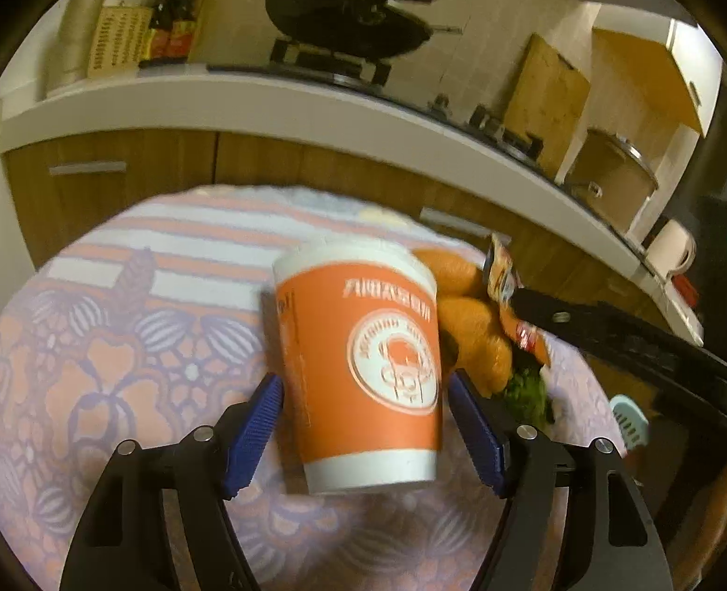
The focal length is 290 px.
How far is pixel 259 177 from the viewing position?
0.261 metres

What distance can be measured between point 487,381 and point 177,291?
0.620 feet

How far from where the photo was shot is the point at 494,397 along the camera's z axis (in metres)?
0.155

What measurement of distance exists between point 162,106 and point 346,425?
29.4 centimetres

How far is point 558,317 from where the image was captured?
113 millimetres

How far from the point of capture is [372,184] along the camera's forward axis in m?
0.284

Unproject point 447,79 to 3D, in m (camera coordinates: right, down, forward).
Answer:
(0.241, -0.626, 0.634)

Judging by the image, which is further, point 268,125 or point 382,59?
point 382,59

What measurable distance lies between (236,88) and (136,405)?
0.244 meters

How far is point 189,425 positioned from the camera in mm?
102

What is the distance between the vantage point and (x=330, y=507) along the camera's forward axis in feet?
0.331

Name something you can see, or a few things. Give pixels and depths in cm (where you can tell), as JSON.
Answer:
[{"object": "patterned cloth", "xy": [110, 368]}, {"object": "wrapper", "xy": [504, 283], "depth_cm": 18.8}]

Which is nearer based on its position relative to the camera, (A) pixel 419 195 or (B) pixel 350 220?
(B) pixel 350 220

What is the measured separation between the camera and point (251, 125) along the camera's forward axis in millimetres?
210

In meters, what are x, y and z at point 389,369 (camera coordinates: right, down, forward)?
(0.010, 0.027, 0.102)

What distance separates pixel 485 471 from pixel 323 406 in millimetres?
60

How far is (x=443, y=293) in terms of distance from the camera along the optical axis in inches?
7.60

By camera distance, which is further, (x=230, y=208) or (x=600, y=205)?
(x=600, y=205)
